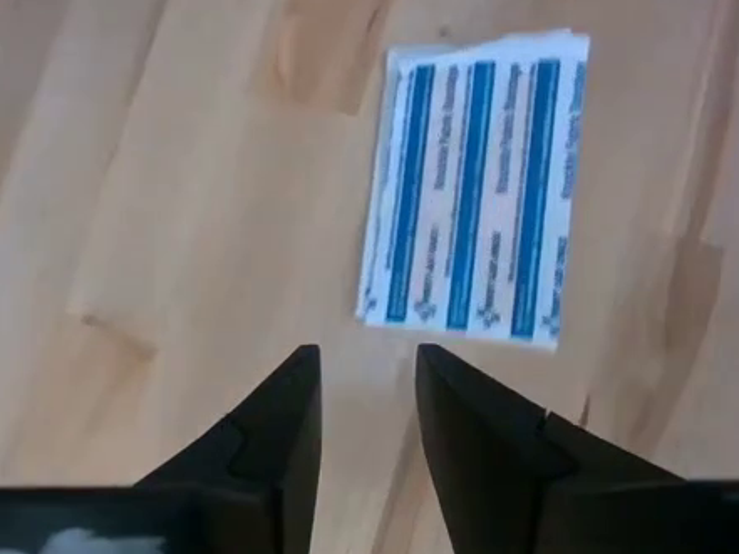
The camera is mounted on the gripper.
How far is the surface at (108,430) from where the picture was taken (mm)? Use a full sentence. Relative to the camera, the surface at (108,430) sits at a depth of 178 mm.
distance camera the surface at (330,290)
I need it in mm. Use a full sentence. From the lens, the surface at (330,290) is about 171 mm away.
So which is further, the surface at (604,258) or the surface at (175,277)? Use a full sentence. Between the surface at (604,258) and the surface at (175,277), the object deeper in the scene is the surface at (175,277).
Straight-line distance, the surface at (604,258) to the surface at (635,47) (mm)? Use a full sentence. Measured point to point, the surface at (604,258) and the surface at (635,47) are 63 mm apart.
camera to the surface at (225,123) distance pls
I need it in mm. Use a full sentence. The distance between the lens and the surface at (225,123) is 188 mm.
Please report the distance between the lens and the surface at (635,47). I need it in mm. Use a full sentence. Judging by eye, the surface at (635,47) is 164 mm from the camera.
